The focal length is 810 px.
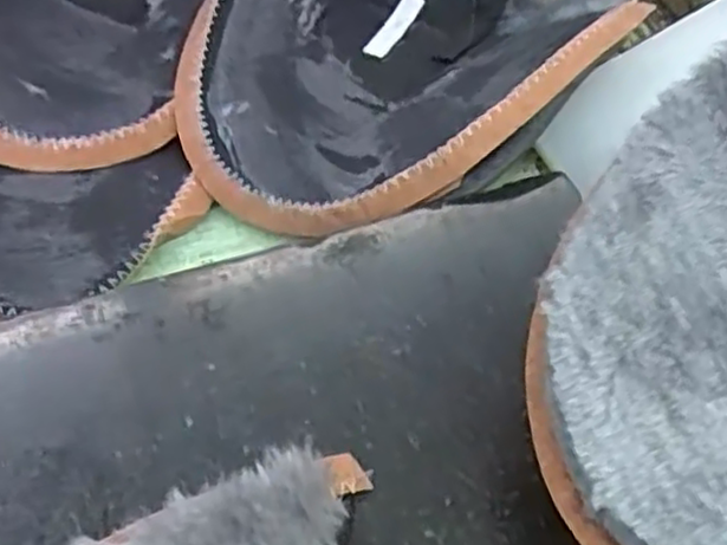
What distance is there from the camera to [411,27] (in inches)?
17.61

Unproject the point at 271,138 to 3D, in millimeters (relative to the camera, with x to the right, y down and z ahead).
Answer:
(-47, -69, 416)

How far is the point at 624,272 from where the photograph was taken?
0.26m

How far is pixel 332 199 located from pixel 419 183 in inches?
1.70

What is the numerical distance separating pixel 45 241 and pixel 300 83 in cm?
15.3

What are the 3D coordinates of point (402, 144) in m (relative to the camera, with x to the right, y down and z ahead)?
(0.019, -0.062, 0.392)

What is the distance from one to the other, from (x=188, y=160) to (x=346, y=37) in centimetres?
11.3

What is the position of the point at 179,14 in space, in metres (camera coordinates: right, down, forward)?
(-0.107, -0.150, 0.470)

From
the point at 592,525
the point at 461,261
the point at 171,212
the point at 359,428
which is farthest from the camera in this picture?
the point at 171,212

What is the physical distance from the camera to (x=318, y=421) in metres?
0.32

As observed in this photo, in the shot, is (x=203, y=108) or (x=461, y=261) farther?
(x=203, y=108)

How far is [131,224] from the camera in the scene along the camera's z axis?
0.40 meters

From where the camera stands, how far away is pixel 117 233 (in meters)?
0.40

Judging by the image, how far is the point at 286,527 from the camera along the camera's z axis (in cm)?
27.2

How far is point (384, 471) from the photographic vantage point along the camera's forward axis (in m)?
0.31

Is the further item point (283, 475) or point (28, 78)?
point (28, 78)

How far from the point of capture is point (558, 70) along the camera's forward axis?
1.266 feet

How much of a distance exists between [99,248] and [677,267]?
10.52 inches

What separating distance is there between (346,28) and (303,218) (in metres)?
0.13

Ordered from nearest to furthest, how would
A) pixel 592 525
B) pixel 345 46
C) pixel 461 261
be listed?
pixel 592 525 < pixel 461 261 < pixel 345 46

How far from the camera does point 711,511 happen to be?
21.8 cm

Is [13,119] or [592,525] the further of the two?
[13,119]

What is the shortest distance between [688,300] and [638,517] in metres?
0.07
